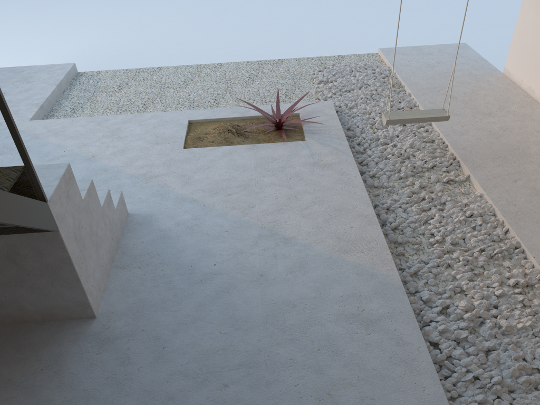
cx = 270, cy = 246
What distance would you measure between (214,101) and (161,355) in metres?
3.30

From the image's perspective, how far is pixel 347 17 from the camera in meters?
9.43

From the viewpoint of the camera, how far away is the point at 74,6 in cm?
1129

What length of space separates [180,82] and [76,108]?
1.18m

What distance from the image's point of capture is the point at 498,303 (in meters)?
2.50

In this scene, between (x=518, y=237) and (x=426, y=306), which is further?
(x=518, y=237)

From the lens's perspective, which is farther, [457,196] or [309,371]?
[457,196]

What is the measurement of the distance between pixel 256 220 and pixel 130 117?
2.06 m

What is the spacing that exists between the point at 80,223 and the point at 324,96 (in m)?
3.15

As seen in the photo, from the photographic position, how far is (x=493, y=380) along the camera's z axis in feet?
6.92

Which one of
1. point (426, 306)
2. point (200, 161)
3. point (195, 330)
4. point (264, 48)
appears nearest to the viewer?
point (195, 330)

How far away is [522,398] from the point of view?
6.80 feet

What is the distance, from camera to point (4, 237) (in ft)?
6.81

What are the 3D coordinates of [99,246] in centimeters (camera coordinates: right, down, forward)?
(-94, 0, 256)

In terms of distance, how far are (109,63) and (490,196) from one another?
22.6ft

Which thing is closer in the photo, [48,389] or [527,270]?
[48,389]

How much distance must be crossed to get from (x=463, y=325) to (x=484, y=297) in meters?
0.26

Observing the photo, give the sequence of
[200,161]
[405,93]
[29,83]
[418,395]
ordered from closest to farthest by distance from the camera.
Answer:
[418,395] → [200,161] → [405,93] → [29,83]

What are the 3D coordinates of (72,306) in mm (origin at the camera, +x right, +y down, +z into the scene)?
(-1008, 304, 2377)

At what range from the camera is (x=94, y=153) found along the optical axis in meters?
3.84

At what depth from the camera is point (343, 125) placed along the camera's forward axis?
422 centimetres

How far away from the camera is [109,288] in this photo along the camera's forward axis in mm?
2608

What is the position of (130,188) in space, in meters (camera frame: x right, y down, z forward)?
(-1.02, -0.42, 3.40)
